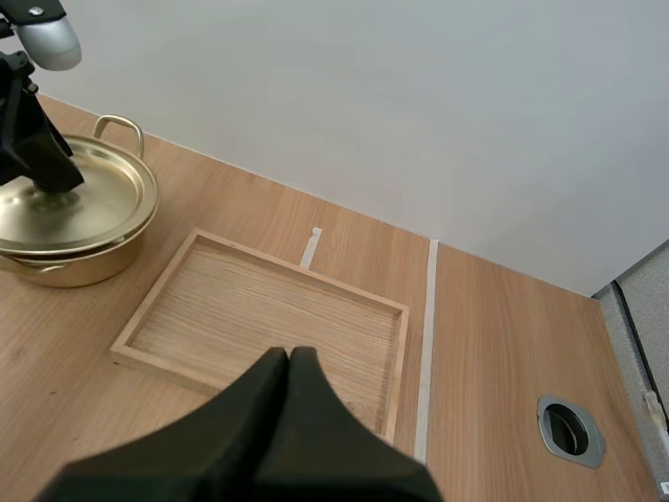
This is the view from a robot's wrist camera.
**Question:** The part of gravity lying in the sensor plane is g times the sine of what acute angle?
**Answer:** around 43°

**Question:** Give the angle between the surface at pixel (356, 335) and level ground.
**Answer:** around 0°

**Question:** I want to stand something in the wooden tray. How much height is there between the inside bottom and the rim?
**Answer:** around 1.6 cm

